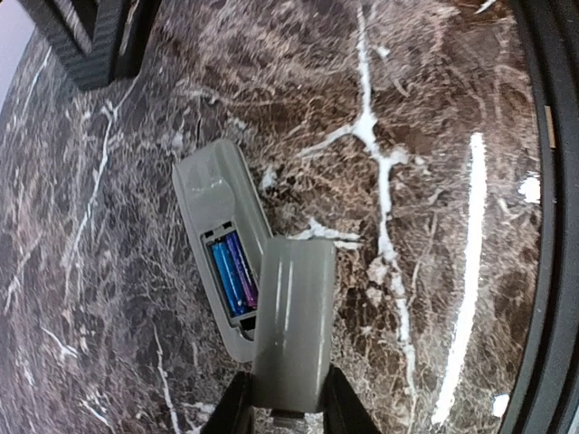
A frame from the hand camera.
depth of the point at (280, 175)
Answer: 18.8 centimetres
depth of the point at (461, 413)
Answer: 13.6 centimetres
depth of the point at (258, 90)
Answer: 20.0 centimetres
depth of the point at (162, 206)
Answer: 21.3 centimetres
